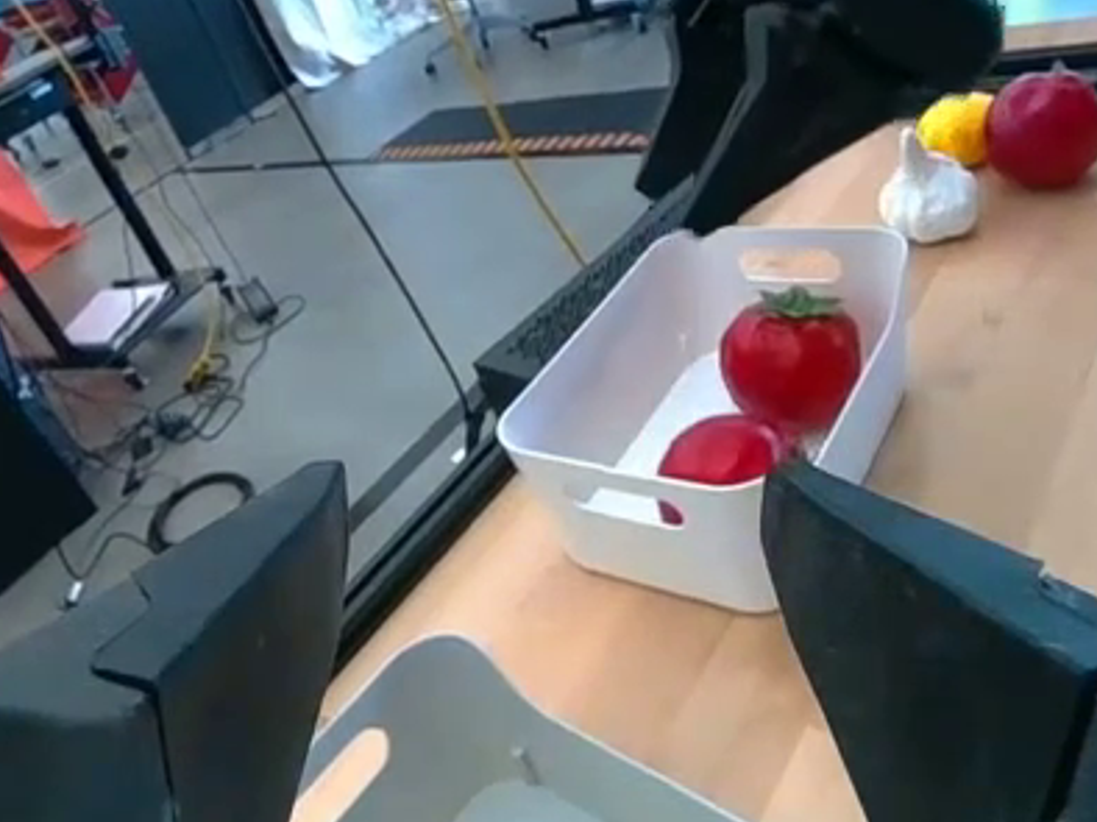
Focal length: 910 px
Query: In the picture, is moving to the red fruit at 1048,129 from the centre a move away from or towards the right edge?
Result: Towards
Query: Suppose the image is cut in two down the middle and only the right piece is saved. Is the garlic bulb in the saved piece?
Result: Yes
